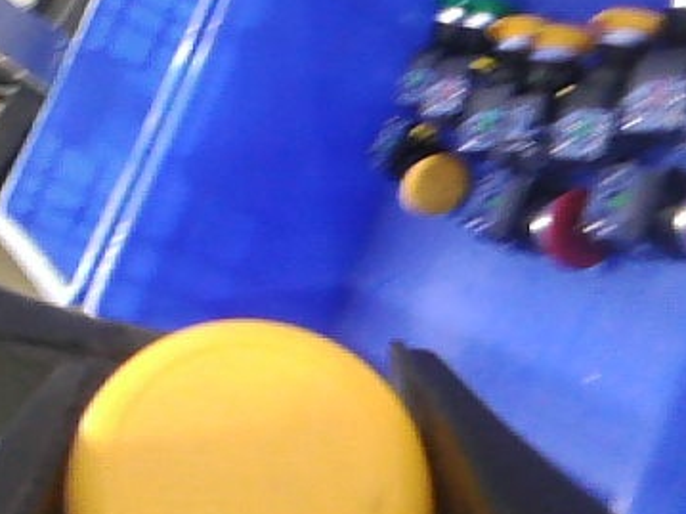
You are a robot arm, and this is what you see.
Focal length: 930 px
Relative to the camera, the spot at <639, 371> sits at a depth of 406 mm.
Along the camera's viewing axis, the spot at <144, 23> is 940 mm out.
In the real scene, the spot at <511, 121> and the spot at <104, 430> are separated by 409 mm, point to point.
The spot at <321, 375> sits 98 mm from the camera.
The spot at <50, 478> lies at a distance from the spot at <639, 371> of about 352 mm.
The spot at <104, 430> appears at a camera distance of 89 mm.
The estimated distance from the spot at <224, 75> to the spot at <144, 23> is 399 mm.
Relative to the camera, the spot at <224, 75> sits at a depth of 584 mm.
